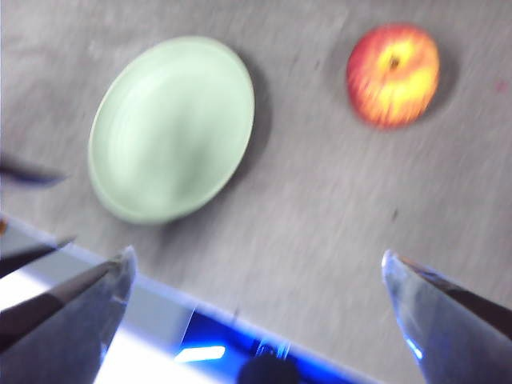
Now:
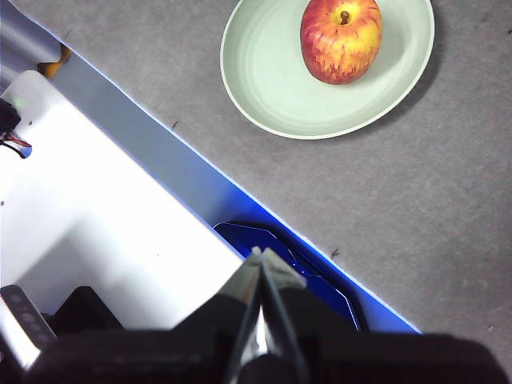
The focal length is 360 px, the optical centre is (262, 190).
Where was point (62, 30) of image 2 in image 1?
out of view
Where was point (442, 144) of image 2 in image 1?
[294, 178]
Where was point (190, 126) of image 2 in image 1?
[87, 236]
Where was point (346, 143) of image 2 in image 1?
[219, 204]
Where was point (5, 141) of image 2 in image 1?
out of view
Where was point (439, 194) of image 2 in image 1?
[305, 223]
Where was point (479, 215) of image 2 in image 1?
[342, 230]
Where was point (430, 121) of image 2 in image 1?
[279, 161]
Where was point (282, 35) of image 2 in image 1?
[143, 129]
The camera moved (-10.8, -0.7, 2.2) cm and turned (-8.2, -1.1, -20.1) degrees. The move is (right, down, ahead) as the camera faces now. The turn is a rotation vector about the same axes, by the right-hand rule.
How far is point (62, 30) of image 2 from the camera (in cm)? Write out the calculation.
Match in image 1: out of view, so can't triangulate
Depth ≈ 47.5 cm
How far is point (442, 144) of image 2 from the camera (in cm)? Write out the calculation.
Match in image 1: (294, 178)
Lens distortion: small
With the camera's turn undone = (294, 178) rotated by (8.2, 1.1, 20.1) degrees = (313, 140)
Disparity in x = 313 - 442 = -129 px
Pixels from centre = 313 - 262 = 51 px
Depth = (focal length * move right - pixels from centre * move ahead) / disparity = (360 * (-10.8) - 51 * 2.2) / (-129) = (-3888 - 112.2) / (-129) = -4000.2 / (-129) = 31.0 cm
